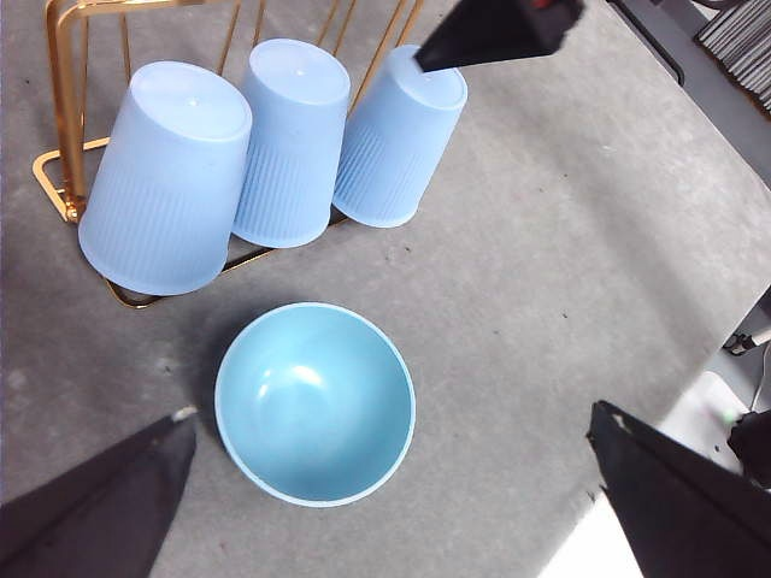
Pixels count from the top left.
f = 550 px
Are both of these false from the camera's view: 'the cup is left of the gripper' and 'the gripper is right of the cup'?
Options: no | yes
Answer:
no
From the camera's view, which side of the gripper is the cup on, right or left?
Options: right | left
Answer:
left
